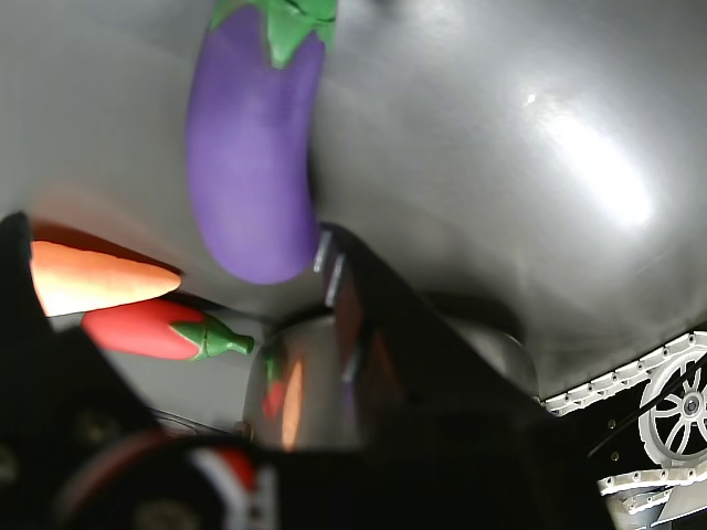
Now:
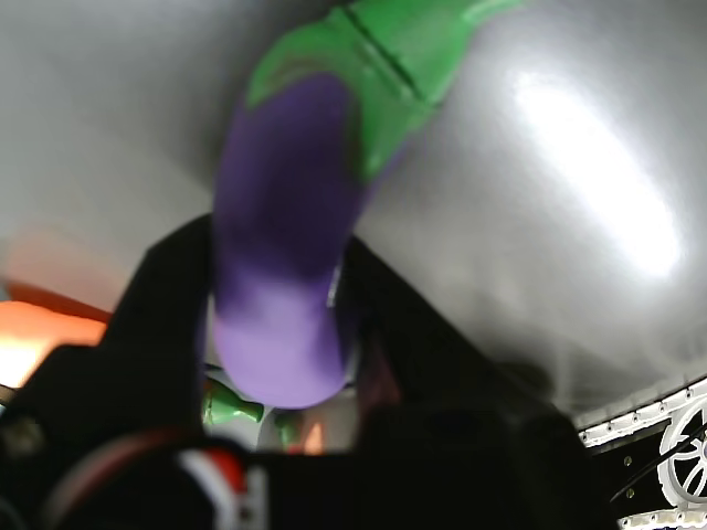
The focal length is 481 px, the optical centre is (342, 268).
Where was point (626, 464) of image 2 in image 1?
[611, 427]
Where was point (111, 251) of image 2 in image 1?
[120, 182]
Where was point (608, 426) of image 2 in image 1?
[588, 387]
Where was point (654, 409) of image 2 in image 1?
[632, 367]
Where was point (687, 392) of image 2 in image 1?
[664, 350]
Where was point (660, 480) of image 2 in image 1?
[641, 438]
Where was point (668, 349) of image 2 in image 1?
[626, 291]
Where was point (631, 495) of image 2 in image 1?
[616, 458]
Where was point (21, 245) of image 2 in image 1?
[49, 184]
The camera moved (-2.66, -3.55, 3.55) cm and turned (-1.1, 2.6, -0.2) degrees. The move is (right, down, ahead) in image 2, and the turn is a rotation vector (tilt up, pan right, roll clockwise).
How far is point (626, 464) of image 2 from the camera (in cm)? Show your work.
In image 1: (611, 427)
Lens distortion: too large to triangulate
Depth ≈ 31.2 cm
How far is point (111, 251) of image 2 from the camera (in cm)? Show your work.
In image 1: (120, 182)
Lens distortion: too large to triangulate
Depth ≈ 14.6 cm
